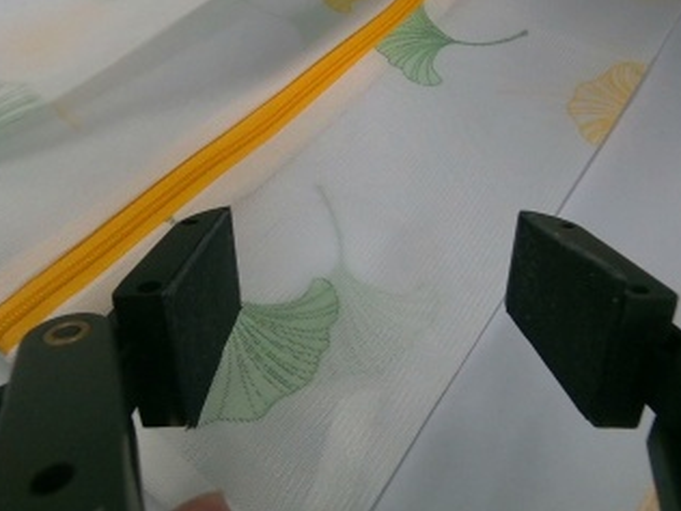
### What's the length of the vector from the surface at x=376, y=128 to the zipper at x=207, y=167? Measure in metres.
0.057

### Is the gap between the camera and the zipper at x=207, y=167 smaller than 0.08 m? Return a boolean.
False

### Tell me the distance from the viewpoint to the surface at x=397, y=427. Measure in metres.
0.116

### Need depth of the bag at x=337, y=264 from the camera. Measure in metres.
0.135

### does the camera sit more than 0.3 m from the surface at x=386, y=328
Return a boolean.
False

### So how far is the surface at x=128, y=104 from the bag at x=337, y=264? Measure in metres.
0.089

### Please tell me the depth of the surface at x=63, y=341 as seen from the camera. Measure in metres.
0.069

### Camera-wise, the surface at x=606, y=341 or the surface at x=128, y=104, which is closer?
surface at x=606, y=341

